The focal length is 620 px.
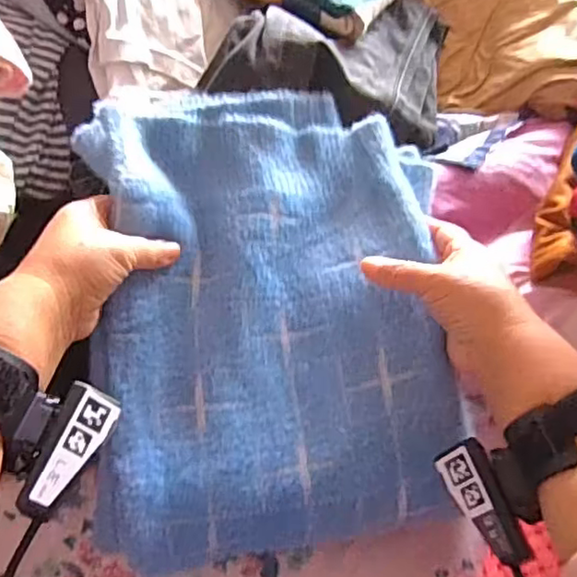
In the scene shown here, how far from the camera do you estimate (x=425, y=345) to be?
16.62 inches

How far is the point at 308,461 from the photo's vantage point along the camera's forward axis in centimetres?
39.4

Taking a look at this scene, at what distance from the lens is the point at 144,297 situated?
0.409 m

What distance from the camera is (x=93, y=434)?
327 mm

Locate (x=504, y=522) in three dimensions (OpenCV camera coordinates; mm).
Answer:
(119, 129, 348)

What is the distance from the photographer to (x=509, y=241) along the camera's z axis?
0.534m

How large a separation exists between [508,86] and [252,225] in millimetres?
355

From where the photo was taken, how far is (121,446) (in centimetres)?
37.7

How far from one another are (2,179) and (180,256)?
0.450ft

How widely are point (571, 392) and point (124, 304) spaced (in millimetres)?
270

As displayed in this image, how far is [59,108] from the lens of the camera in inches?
19.92

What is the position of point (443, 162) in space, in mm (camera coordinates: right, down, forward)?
(133, -108, 540)

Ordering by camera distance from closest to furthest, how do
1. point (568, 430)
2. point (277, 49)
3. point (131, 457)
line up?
point (568, 430) → point (131, 457) → point (277, 49)

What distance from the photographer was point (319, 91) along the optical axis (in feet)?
1.659

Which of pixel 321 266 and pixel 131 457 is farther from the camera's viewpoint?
pixel 321 266

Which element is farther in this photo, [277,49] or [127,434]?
[277,49]

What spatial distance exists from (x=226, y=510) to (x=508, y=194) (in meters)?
0.360

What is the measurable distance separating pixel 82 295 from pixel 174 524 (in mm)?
148

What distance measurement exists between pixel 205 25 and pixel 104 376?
1.107ft

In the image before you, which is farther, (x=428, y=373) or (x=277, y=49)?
(x=277, y=49)

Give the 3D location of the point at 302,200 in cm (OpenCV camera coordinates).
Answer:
(1.0, -6.5, 46.4)

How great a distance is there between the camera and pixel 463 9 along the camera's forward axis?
0.679 meters

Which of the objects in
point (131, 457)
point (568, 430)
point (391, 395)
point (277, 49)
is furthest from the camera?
point (277, 49)
